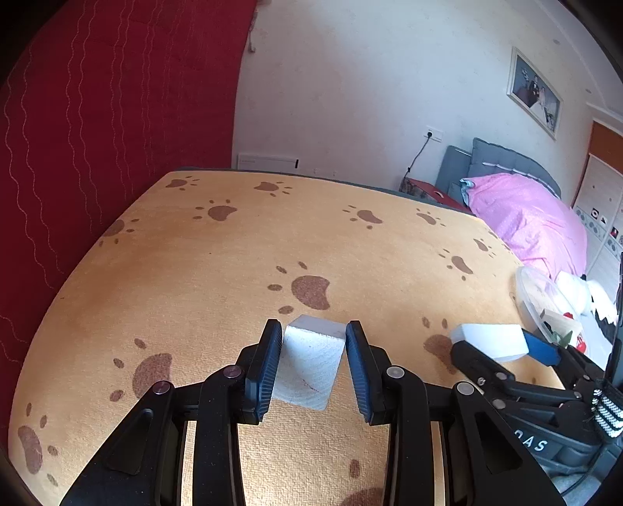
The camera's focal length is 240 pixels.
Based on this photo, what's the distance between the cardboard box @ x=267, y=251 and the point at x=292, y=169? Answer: This photo doesn't show any cardboard box.
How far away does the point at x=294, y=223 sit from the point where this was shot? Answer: Around 0.31 m
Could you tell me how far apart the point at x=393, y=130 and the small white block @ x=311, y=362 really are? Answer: Around 1.69 m
